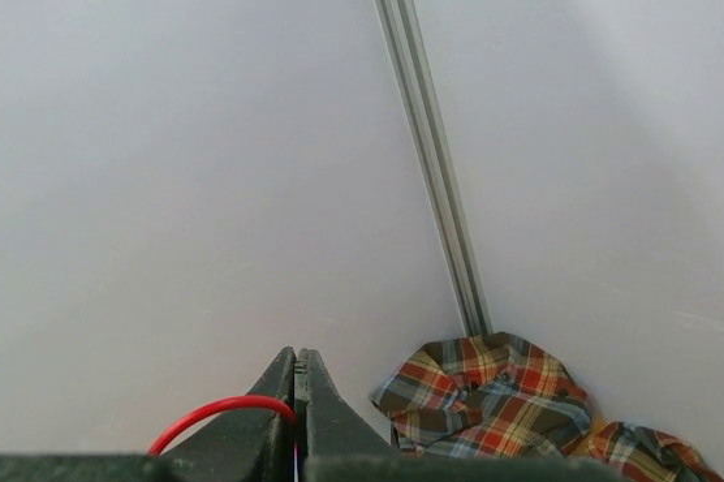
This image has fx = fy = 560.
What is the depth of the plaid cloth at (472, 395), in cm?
76.9
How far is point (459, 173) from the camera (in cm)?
74.3
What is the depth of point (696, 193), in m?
0.460
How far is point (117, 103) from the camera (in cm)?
57.5
